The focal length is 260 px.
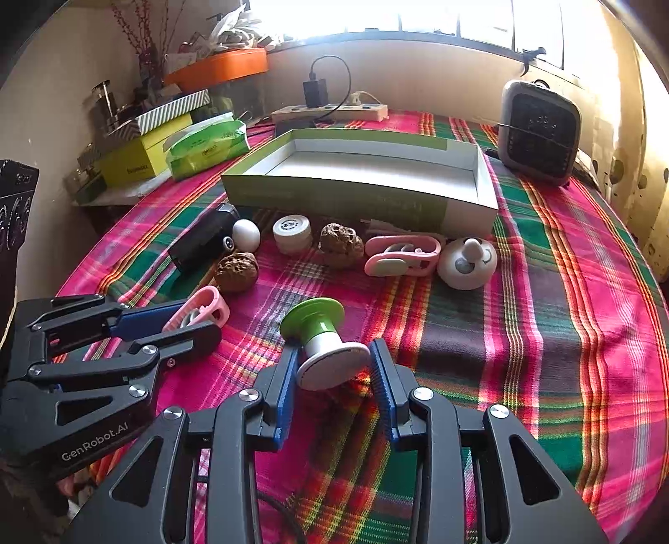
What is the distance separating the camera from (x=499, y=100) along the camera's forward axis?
0.401 meters

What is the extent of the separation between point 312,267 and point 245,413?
0.117 metres

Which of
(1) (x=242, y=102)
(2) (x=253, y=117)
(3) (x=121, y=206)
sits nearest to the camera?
(3) (x=121, y=206)

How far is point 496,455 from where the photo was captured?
48 mm

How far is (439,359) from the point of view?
0.118m

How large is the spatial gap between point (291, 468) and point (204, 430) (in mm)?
52

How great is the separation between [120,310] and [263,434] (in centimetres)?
12.1

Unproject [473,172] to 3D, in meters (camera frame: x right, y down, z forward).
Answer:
(0.161, -0.124, 0.244)

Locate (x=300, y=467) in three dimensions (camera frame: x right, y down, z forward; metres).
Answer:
(-0.014, 0.083, 0.092)

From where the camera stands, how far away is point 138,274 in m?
0.194

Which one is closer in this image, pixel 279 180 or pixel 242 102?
pixel 279 180

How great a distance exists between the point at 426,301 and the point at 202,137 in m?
0.407

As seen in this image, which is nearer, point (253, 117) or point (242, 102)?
point (242, 102)

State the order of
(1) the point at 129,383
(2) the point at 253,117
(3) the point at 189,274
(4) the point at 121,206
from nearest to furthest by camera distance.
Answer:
(1) the point at 129,383, (3) the point at 189,274, (4) the point at 121,206, (2) the point at 253,117

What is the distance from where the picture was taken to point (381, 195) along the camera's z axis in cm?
17.1

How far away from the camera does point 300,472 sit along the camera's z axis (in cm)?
9.1

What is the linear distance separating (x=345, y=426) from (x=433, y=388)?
0.046 metres

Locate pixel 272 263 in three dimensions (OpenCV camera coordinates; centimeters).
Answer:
(-4.3, -1.2, 18.0)

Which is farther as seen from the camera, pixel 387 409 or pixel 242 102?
pixel 242 102

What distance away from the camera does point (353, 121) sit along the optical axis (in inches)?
17.03

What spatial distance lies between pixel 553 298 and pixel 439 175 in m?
0.176

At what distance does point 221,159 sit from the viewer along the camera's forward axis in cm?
33.9

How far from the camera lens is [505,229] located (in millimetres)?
182
